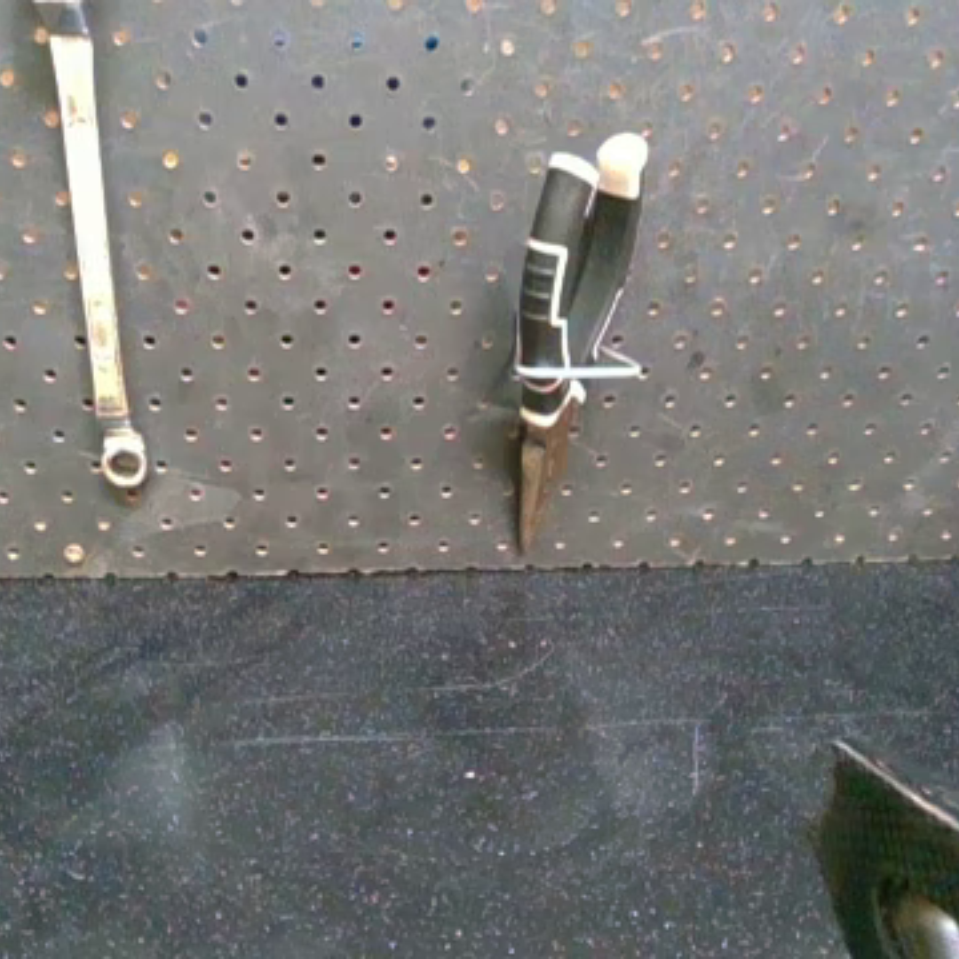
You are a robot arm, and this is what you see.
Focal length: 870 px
the wrench at pixel (91, 243) lateral displacement (centimetres):
11.8 to the left
up/down move to align with the wrench at pixel (91, 243) (tool frame) (centimetres):
1.3 up
measured depth of the wrench at pixel (91, 243) (centimetres):
30.9
